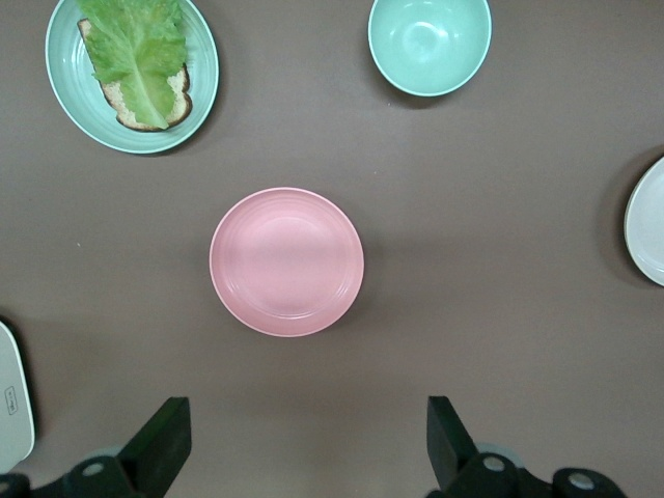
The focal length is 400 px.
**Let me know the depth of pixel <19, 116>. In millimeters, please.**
Roughly 500 millimeters

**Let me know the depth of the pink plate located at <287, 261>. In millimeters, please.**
Roughly 541 millimeters

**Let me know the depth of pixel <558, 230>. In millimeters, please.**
Roughly 533 millimeters

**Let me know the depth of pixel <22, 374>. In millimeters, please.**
Roughly 556 millimeters

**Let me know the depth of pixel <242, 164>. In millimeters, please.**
Roughly 515 millimeters

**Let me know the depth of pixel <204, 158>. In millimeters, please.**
Roughly 513 millimeters

